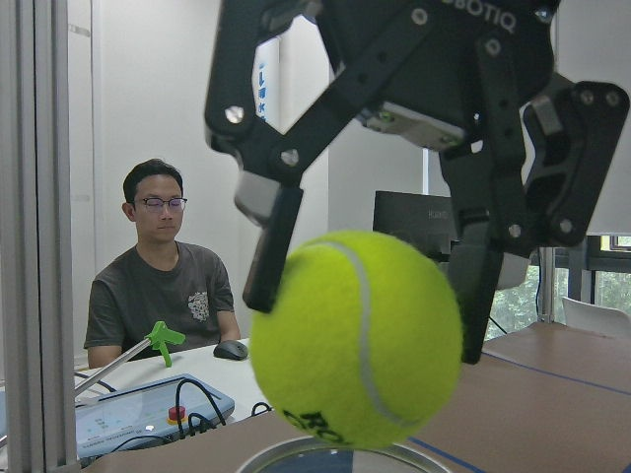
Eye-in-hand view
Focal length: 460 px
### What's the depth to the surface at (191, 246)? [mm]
1626

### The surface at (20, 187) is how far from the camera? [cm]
45.3

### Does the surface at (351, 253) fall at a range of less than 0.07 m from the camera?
no

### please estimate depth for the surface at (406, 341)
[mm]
128

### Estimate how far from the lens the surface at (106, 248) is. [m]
2.305

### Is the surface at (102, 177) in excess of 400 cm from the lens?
no

